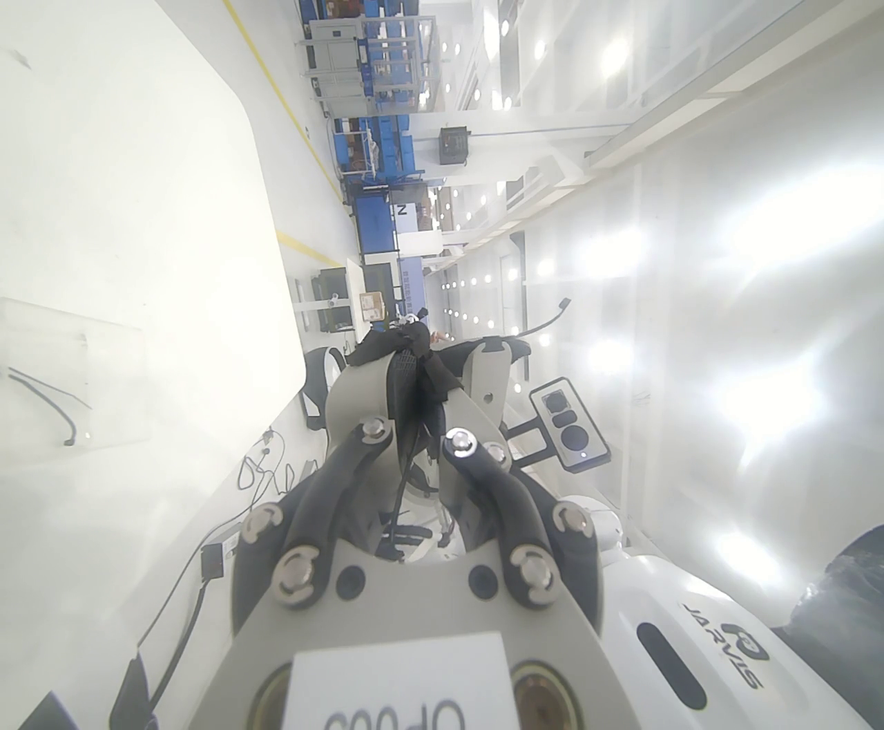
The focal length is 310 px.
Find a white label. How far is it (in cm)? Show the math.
Pixel: (452, 683)
Edge pixels: (291, 681), (510, 681)
Apparent size = 510 − 291 = 219 px
True size ≈ 3.5 cm
Distance from the camera = focal length × true size / apparent size = 310 × 3.5 / 219 = 5.0 cm
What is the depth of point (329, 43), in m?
4.22
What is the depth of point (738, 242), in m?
3.36
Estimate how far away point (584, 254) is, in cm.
525.4
